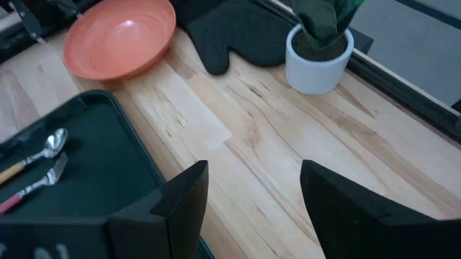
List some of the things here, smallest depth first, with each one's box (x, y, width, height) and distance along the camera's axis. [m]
- green plant: [290, 0, 74, 51], 0.273 m
- white plant pot: [285, 24, 69, 71], 0.361 m
- dark green tray: [0, 91, 166, 129], 0.389 m
- metal fork: [0, 152, 68, 61], 0.391 m
- metal spoon: [0, 128, 68, 56], 0.405 m
- black oven mitt: [172, 0, 120, 75], 0.468 m
- orange plate: [63, 0, 113, 81], 0.529 m

